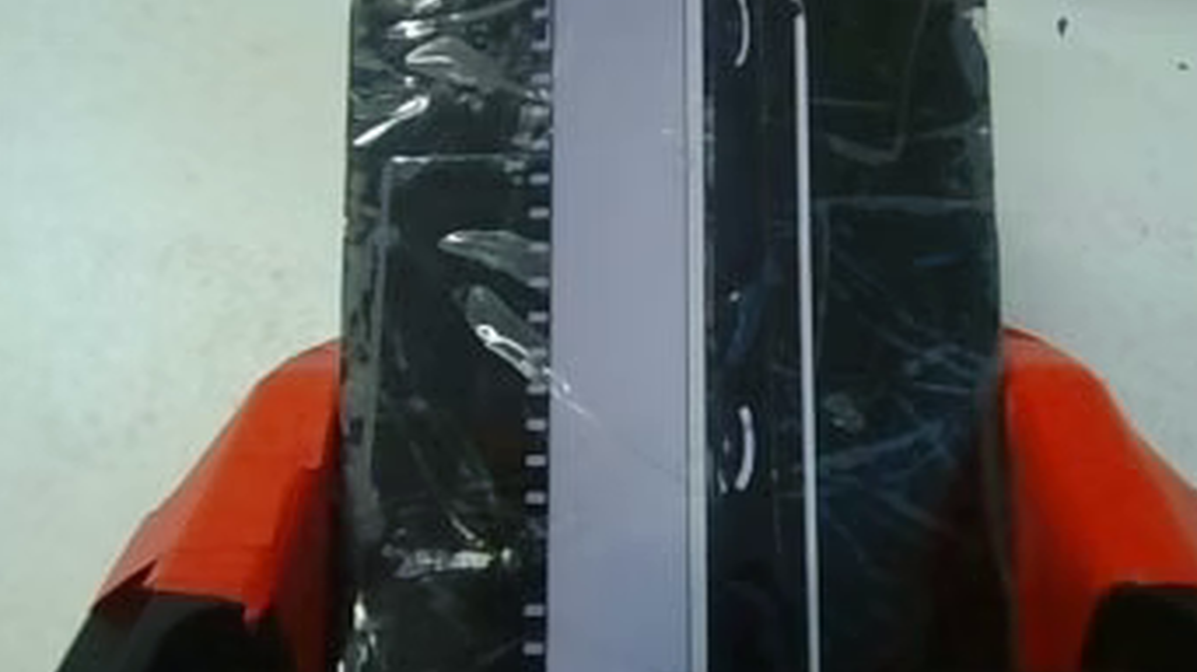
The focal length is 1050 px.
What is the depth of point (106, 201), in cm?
11.9
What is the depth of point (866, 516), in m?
0.100
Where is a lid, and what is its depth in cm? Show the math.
Position in the image: (666, 204)
Endpoints: (344, 273), (995, 273)
Span in pixels = 995 - 344 = 651 px
Real span ~ 6.4 cm
Distance from the camera = focal length * real span / span in pixels = 1050 * 6.4 / 651 = 10.3 cm
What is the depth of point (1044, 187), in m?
0.139
